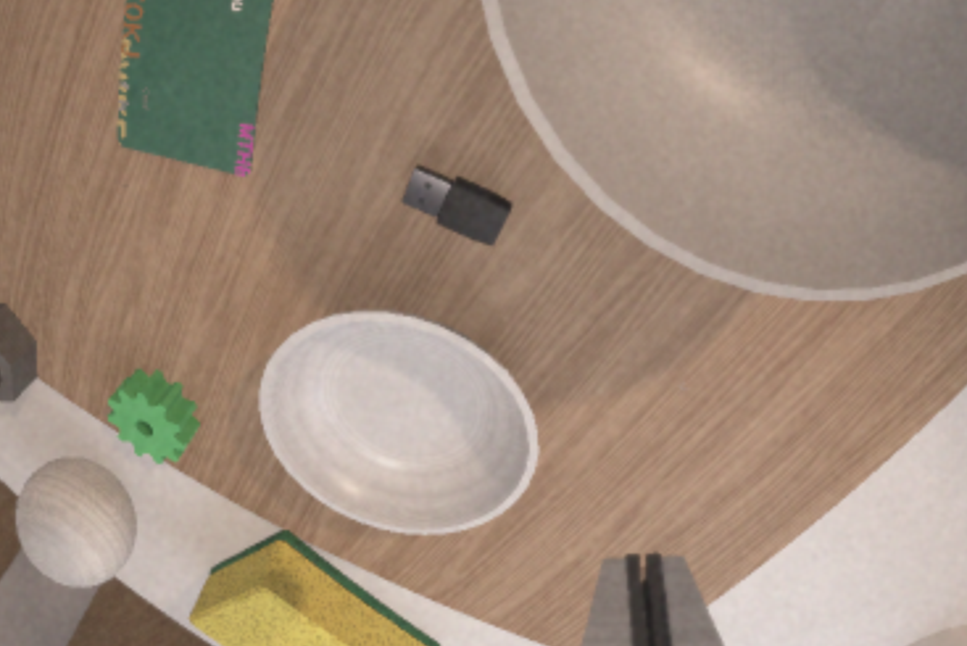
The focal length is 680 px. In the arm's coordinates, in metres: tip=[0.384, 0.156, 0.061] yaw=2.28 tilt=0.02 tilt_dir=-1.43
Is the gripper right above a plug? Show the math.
Plug: pixel (457, 204)
Going straight down, the gripper lands at: (616, 267)
Offset right in the image ≈ -0.047 m
Offset up in the image ≈ 0.025 m
Image right, in the arm's axes = (cos(yaw), sin(yaw)) = (cos(2.28), sin(2.28)) = (-0.651, 0.759)
Image up, in the arm's axes = (-sin(yaw), cos(yaw)) = (-0.759, -0.651)
Move = offset right × image right + offset up × image up = -0.047 × (-0.651, 0.759) + 0.025 × (-0.759, -0.651) = (0.012, -0.052) m
New position = tip + move = (0.384, 0.156) + (0.012, -0.052) = (0.396, 0.104) m
Length of the move = √(0.012² + (-0.052)²) = 0.053 m
Lined up (within 0.02 m)? 0.053 ≥ 0.02, so no
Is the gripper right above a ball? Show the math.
Ball: pixel (75, 523)
Going straight down, the gripper lands at: (616, 267)
Offset right in the image ≈ -0.228 m
Offset up in the image ≈ -0.095 m
Image right, in the arm's axes = (cos(yaw), sin(yaw)) = (cos(2.28), sin(2.28)) = (-0.651, 0.759)
Image up, in the arm's axes = (-sin(yaw), cos(yaw)) = (-0.759, -0.651)
Move = offset right × image right + offset up × image up = -0.228 × (-0.651, 0.759) + (-0.095) × (-0.759, -0.651) = (0.221, -0.111) m
New position = tip + move = (0.384, 0.156) + (0.221, -0.111) = (0.605, 0.045) m
Length of the move = √(0.221² + (-0.111)²) = 0.247 m
Lined up (within 0.02 m)? 0.247 ≥ 0.02, so no
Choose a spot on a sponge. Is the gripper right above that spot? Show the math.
Sponge: pixel (314, 631)
Going straight down, the gripper lands at: (616, 267)
Offset right in the image ≈ -0.130 m
Offset up in the image ≈ -0.157 m
Image right, in the arm's axes = (cos(yaw), sin(yaw)) = (cos(2.28), sin(2.28)) = (-0.651, 0.759)
Image up, in the arm's axes = (-sin(yaw), cos(yaw)) = (-0.759, -0.651)
Move = offset right × image right + offset up × image up = -0.130 × (-0.651, 0.759) + (-0.157) × (-0.759, -0.651) = (0.204, 0.004) m
New position = tip + move = (0.384, 0.156) + (0.204, 0.004) = (0.588, 0.160) m
Length of the move = √(0.204² + 0.004²) = 0.204 m
Lined up (within 0.02 m)? 0.204 ≥ 0.02, so no
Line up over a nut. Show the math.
Nut: pixel (3, 346)
Going straight down, the gripper lands at: (616, 267)
Offset right in the image ≈ -0.253 m
Offset up in the image ≈ -0.023 m
Image right, in the arm's axes = (cos(yaw), sin(yaw)) = (cos(2.28), sin(2.28)) = (-0.651, 0.759)
Image up, in the arm's axes = (-sin(yaw), cos(yaw)) = (-0.759, -0.651)
Move = offset right × image right + offset up × image up = -0.253 × (-0.651, 0.759) + (-0.023) × (-0.759, -0.651) = (0.182, -0.177) m
New position = tip + move = (0.384, 0.156) + (0.182, -0.177) = (0.566, -0.021) m
Length of the move = √(0.182² + (-0.177)²) = 0.254 m
Lined up already (within 0.02 m)? 0.254 ≥ 0.02, so no
